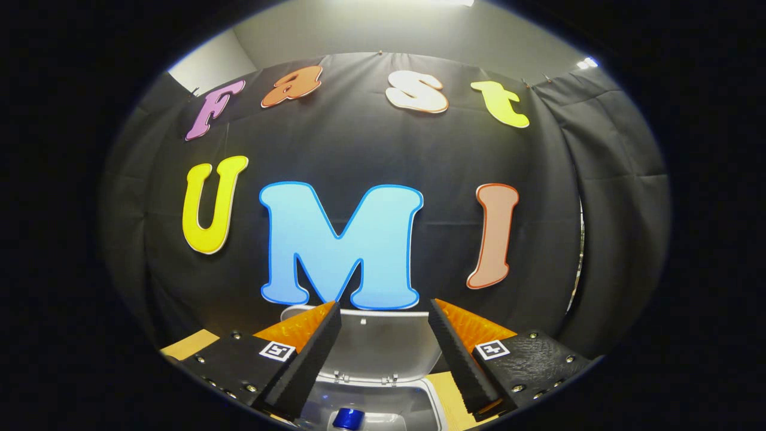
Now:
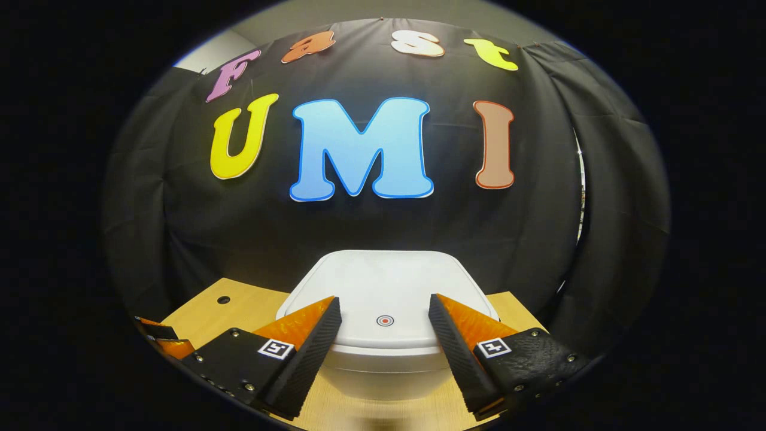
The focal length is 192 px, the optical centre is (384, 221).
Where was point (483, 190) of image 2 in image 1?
[473, 290]
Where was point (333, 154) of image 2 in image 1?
[305, 260]
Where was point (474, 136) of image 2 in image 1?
[472, 233]
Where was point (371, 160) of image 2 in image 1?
[349, 271]
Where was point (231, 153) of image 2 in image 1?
[201, 223]
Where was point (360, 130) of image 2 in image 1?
[337, 233]
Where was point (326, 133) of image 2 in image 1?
[297, 232]
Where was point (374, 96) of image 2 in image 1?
[358, 180]
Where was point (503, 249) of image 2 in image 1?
hidden
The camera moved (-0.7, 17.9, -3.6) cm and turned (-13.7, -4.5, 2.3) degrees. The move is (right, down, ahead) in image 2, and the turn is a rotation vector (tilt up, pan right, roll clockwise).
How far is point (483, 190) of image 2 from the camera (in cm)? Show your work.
In image 1: (473, 290)
Lens distortion: too large to triangulate
Depth by eye: about 45.7 cm
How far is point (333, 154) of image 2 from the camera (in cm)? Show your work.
In image 1: (305, 260)
Lens distortion: too large to triangulate
Depth by eye: about 40.5 cm
